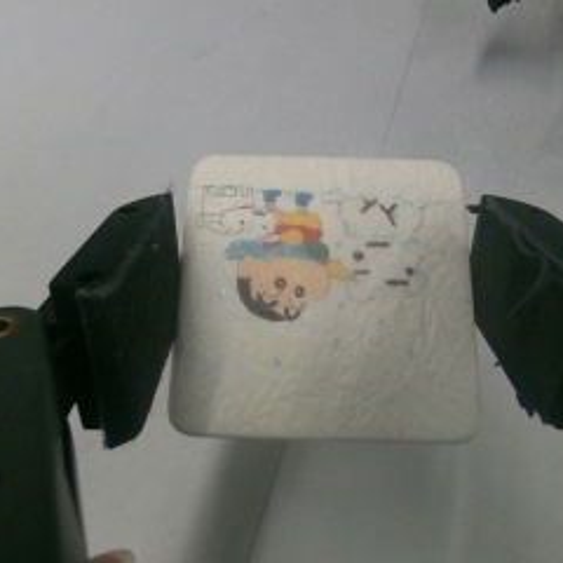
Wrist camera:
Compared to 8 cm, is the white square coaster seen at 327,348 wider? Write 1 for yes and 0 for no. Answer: 0
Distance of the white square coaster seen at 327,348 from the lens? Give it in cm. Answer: 8.8 cm
